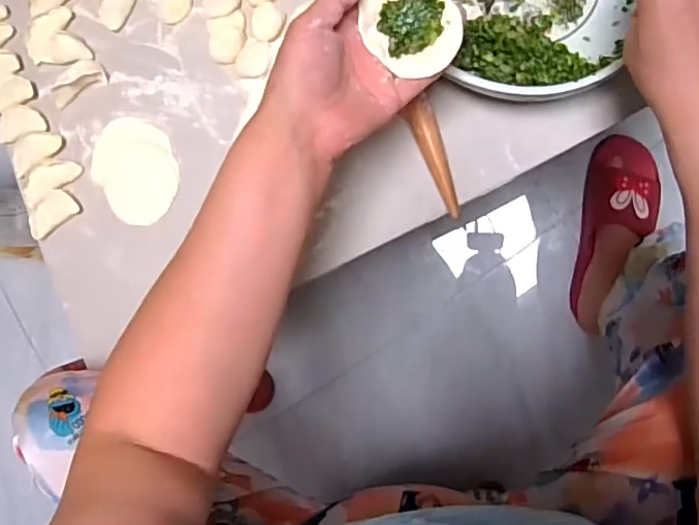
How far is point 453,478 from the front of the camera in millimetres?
890

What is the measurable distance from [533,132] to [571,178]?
1.184 feet

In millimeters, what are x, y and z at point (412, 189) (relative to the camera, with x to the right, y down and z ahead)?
(52, -59, 520)

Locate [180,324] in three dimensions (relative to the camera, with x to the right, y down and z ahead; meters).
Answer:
(-0.095, 0.036, 0.353)

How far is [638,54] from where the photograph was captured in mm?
352

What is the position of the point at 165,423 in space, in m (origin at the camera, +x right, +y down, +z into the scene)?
(-0.101, 0.091, 0.339)

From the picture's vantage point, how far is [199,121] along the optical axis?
0.554 metres

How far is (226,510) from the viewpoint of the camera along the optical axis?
0.530m

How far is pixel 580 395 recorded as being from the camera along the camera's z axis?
33.83 inches

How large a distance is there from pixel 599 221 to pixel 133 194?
56.3cm

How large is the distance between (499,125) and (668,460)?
0.292 meters

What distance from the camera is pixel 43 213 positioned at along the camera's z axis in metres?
0.577

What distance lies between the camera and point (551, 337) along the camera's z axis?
84.5 cm

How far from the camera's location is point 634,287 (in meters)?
0.658

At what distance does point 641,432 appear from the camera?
435 millimetres
